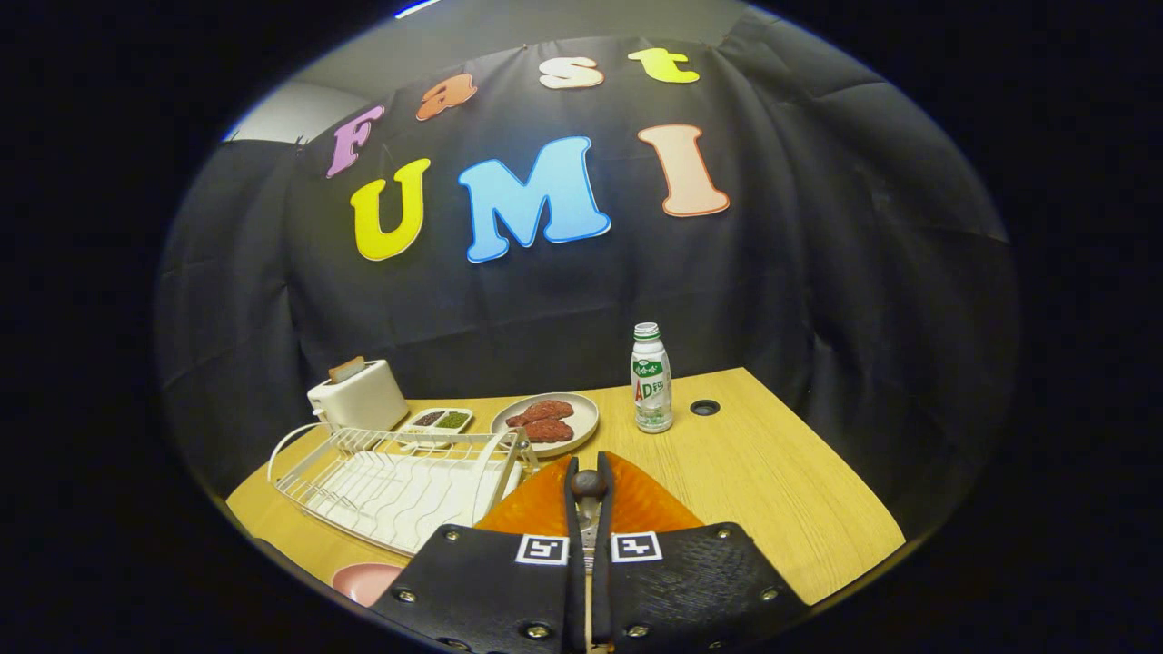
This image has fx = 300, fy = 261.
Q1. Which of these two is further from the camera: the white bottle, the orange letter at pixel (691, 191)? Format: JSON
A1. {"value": "orange letter"}

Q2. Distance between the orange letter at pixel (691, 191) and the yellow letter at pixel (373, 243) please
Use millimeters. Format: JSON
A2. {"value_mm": 842}

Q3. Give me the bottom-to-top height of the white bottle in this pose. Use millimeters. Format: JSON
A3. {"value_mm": 198}

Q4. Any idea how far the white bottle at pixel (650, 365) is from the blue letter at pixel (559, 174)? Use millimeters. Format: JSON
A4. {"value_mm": 518}

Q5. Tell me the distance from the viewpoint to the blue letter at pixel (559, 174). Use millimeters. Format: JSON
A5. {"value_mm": 575}

